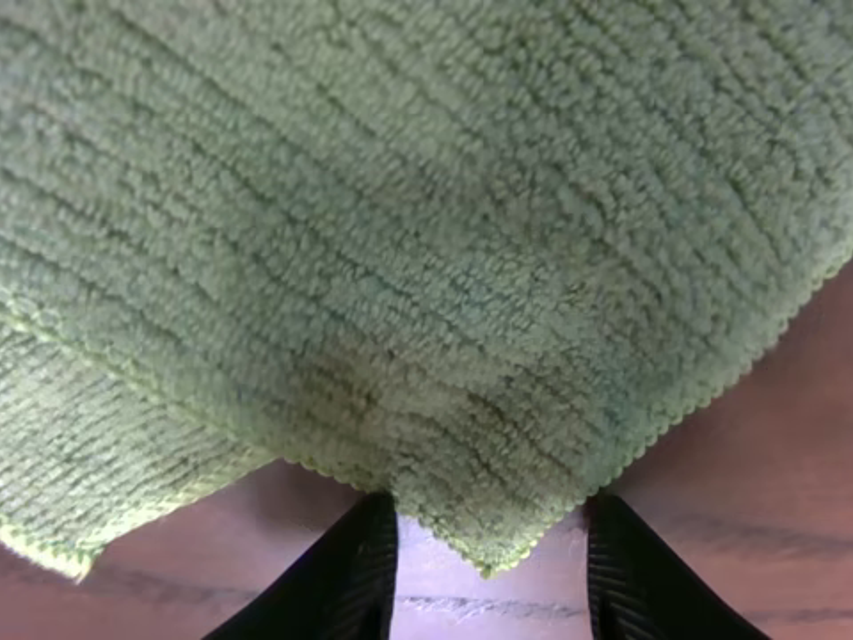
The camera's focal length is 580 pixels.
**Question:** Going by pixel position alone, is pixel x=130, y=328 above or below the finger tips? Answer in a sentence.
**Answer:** Pixel x=130, y=328 appears above the finger tips in the frame.

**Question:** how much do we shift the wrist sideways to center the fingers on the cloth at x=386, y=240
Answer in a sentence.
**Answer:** That's 0.5in to the left.

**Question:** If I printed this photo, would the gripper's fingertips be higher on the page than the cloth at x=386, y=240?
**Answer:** No.

